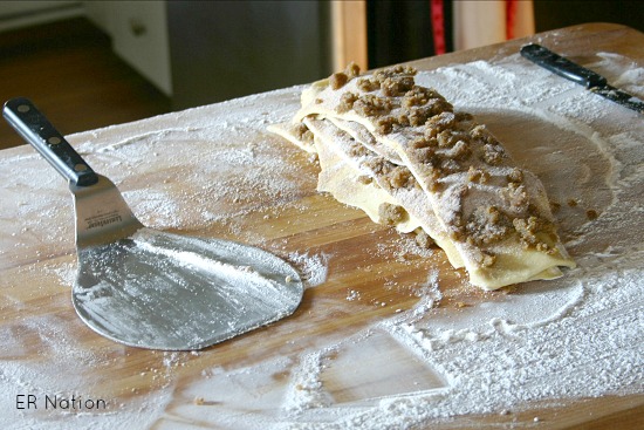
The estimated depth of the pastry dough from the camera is 1.29 meters.
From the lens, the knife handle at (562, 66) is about 1.58 meters away.
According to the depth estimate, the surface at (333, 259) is 1.28 meters from the camera.
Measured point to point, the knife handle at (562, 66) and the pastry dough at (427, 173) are 0.36 meters apart.
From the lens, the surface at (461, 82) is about 1.57 meters away.
